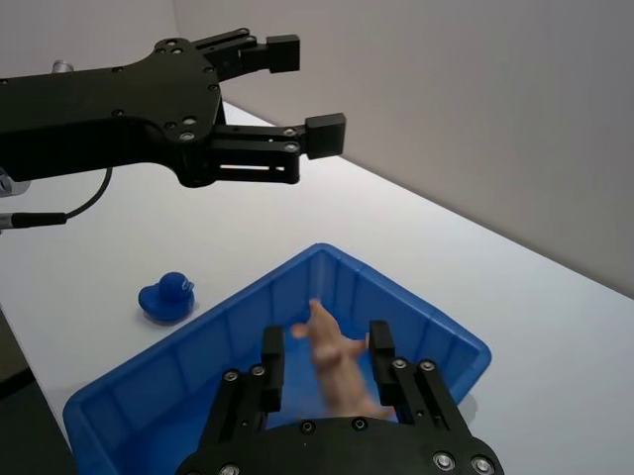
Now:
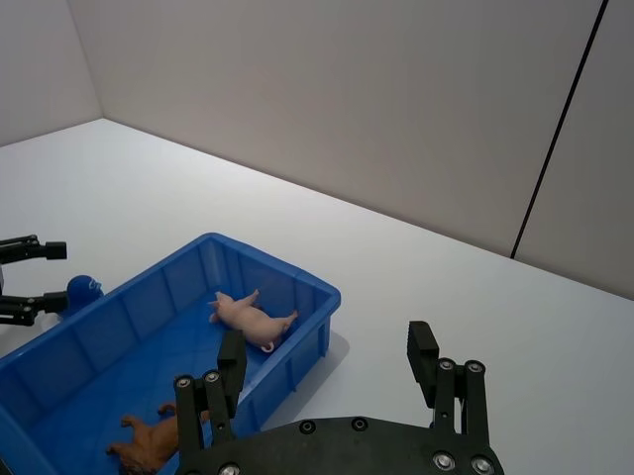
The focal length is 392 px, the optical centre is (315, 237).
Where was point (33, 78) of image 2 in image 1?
[123, 35]
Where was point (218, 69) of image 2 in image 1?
[326, 44]
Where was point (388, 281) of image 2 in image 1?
[515, 323]
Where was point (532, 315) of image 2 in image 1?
out of view
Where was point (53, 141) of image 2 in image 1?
hidden
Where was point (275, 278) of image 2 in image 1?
[401, 313]
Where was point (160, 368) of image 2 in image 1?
hidden
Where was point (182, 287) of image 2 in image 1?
[285, 302]
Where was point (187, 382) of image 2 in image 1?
on the gripper
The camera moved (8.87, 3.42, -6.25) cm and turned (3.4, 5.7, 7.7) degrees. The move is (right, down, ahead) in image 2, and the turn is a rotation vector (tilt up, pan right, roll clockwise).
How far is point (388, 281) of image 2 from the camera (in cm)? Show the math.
Same point in image 1: (515, 323)
Lens distortion: small
With the camera's turn undone = (515, 323) rotated by (-3.4, -5.7, -7.7) degrees = (481, 319)
Parallax in x = 481 - 388 = 93 px
Pixels from centre = 481 - 315 = 166 px
Depth = (focal length * move right - pixels from centre * move ahead) / parallax = (392 * 8.87 - 166 * (-6.25)) / 93 = (3477.04 - (-1037.5)) / 93 = 4514.54 / 93 = 48.5 cm
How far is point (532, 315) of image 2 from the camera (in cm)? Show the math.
Same point in image 1: out of view, so can't triangulate
Depth ~ 42.9 cm
